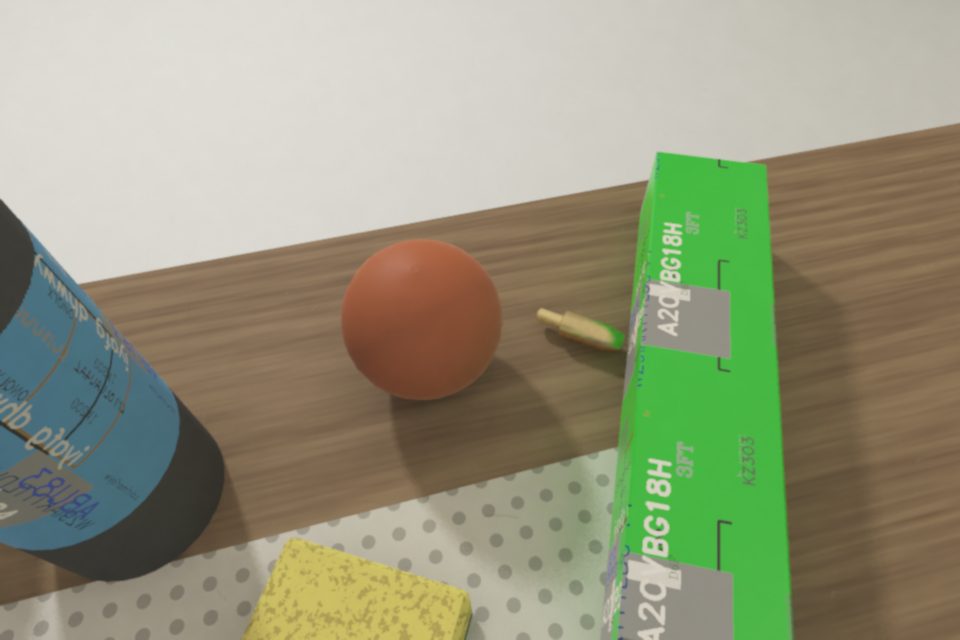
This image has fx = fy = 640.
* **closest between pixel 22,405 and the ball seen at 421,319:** pixel 22,405
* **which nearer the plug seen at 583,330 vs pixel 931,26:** the plug seen at 583,330
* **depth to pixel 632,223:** 29.3 cm
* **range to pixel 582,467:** 22.7 cm
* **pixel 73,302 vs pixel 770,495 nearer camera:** pixel 73,302
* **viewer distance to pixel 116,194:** 145.8 cm
